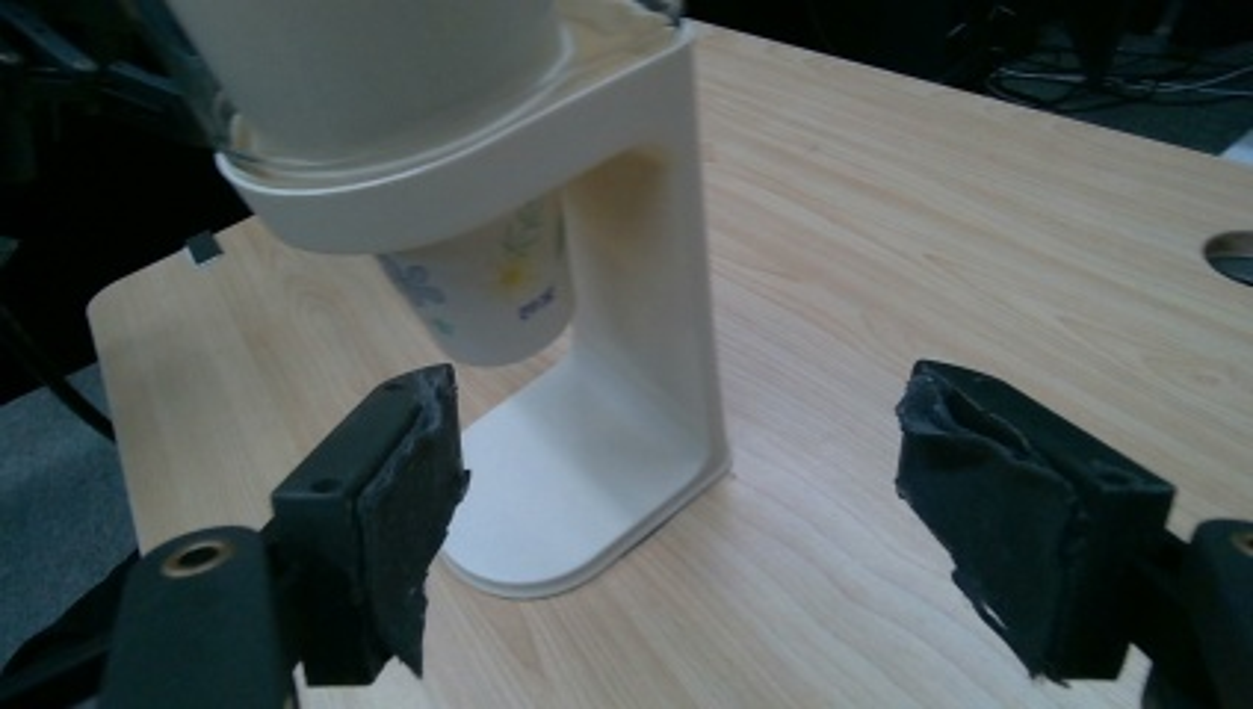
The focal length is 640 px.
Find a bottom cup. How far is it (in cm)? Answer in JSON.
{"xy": [489, 296], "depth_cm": 19.1}
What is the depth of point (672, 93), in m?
0.164
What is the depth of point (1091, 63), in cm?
165.8
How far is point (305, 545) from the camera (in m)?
0.065
